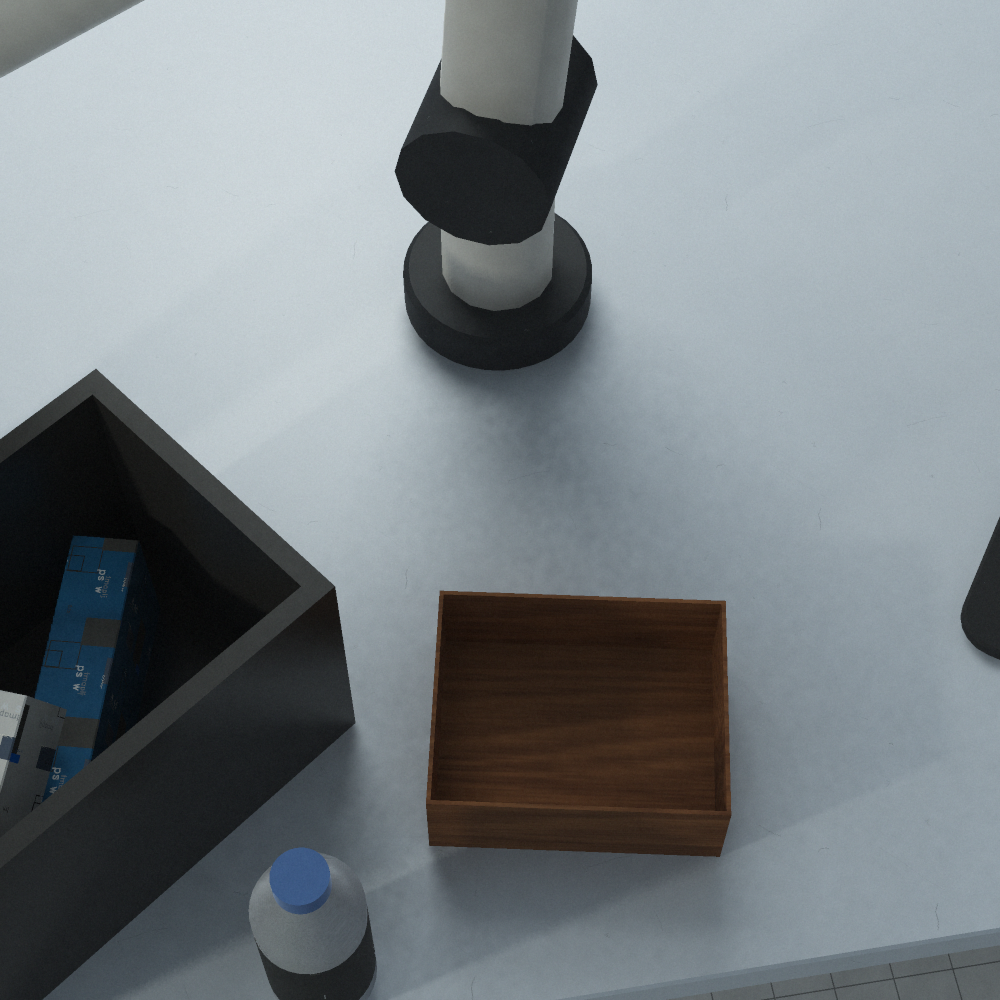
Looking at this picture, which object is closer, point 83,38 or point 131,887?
point 131,887

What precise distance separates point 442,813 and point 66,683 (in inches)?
8.77

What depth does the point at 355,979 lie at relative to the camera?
3.318ft

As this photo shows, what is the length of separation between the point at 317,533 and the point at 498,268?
0.207m

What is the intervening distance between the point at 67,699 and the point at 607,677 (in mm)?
323

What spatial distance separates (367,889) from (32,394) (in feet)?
1.377

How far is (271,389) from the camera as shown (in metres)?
1.273

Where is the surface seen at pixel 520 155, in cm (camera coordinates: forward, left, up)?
(110.4, -1.2, 20.1)

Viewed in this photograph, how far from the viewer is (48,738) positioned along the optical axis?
39.75 inches

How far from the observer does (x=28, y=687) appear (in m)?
1.153

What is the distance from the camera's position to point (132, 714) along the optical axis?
3.697 ft

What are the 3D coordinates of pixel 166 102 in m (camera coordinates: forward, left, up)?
(1.409, 0.248, 0.296)

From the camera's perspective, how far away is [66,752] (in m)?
1.038

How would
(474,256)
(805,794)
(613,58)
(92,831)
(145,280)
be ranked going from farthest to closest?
(613,58) → (145,280) → (474,256) → (805,794) → (92,831)

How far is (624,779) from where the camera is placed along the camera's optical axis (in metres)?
1.122

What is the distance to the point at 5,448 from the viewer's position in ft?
3.428

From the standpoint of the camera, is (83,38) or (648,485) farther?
(83,38)
